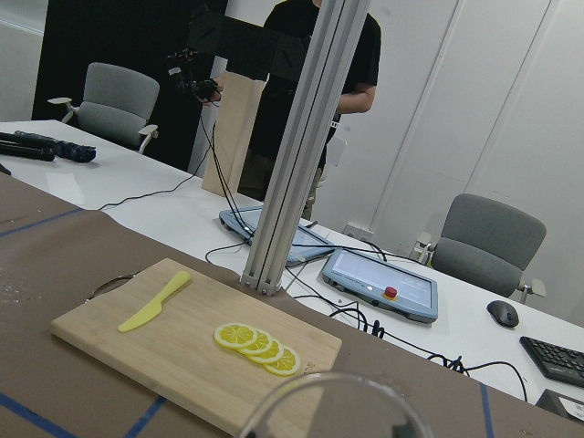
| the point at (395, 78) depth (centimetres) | 239 |
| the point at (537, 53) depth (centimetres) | 216 |
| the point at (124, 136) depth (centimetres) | 259 |
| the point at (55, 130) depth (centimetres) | 155 |
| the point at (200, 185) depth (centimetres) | 146 |
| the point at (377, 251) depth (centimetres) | 131 |
